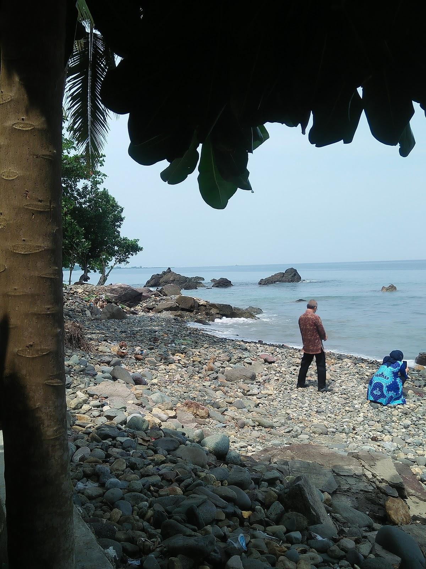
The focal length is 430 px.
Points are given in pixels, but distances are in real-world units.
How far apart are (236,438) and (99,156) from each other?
7.96m

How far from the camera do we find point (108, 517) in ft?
7.21

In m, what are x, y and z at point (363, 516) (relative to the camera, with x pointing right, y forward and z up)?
(1.09, 3.11, -1.67)

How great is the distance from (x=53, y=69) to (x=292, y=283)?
57.4m

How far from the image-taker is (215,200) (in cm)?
197

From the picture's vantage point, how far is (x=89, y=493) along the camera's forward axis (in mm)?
2428

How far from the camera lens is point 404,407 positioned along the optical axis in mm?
7156

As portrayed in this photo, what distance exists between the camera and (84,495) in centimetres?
240

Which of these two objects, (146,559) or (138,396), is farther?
(138,396)

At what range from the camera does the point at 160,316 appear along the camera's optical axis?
1752 cm

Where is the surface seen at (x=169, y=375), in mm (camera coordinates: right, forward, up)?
(-761, 7559, -1593)

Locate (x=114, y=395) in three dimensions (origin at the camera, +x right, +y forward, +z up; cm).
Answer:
(-122, 535, -138)

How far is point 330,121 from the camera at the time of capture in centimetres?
157

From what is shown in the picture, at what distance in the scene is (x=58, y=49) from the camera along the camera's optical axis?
43.7 inches

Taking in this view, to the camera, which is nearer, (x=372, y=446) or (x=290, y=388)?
(x=372, y=446)

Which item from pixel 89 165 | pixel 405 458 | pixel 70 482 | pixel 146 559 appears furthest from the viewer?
pixel 89 165

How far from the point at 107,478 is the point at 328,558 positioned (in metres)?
1.36

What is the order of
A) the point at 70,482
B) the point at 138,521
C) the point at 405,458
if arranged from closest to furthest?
the point at 70,482
the point at 138,521
the point at 405,458

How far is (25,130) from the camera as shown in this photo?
1061 millimetres

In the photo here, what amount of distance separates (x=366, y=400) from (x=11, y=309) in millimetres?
7477

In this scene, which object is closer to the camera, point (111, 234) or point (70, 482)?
point (70, 482)

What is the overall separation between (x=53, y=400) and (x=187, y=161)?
46.0 inches

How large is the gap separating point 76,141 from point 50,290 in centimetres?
972
